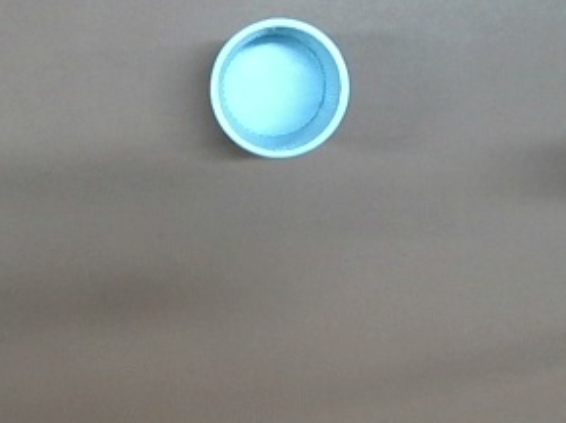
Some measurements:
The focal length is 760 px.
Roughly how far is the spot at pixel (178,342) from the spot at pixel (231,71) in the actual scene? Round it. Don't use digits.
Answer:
Twenty-three centimetres
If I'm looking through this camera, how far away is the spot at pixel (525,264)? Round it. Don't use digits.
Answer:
Sixty-three centimetres
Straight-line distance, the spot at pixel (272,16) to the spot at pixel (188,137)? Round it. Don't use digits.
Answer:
Eleven centimetres
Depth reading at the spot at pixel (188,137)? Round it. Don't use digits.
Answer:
Fifty-nine centimetres
